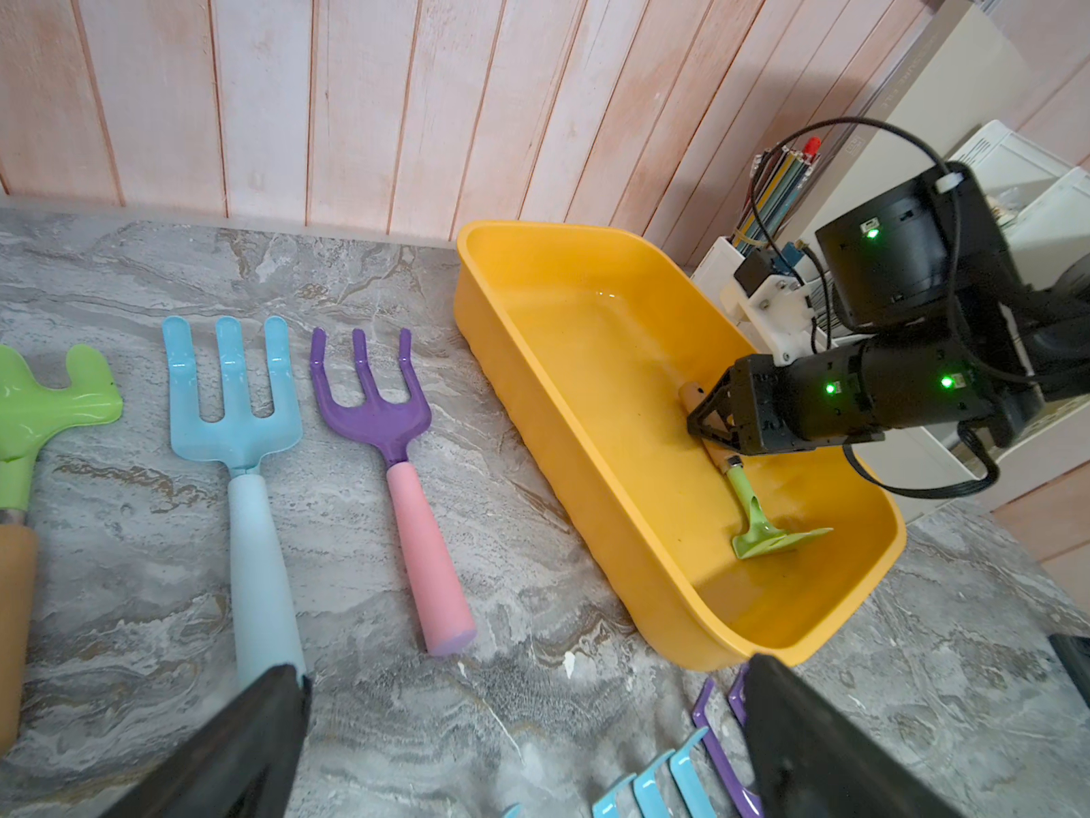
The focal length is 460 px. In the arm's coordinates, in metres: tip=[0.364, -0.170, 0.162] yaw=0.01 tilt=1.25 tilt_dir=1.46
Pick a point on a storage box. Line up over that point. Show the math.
Storage box: pixel (593, 312)
Going straight down, the gripper lands at: (404, 786)
Error right in the picture: about 0.125 m
Error up in the picture: about 0.364 m
Picture right, in the arm's axes = (cos(yaw), sin(yaw)) = (cos(0.01), sin(0.01)) = (1.000, 0.010)
Picture up, in the arm's axes = (-sin(yaw), cos(yaw)) = (-0.010, 1.000)
Move = error right * picture right + error up * picture up = 0.125 * (1.000, 0.010) + 0.364 * (-0.010, 1.000) = (0.121, 0.365) m
New position = tip + move = (0.364, -0.170) + (0.121, 0.365) = (0.485, 0.195) m
Distance to move = sqrt(0.121^2 + 0.365^2) = 0.385 m
Lined up to begin with (within 0.02 m)? 0.385 >= 0.02, so no
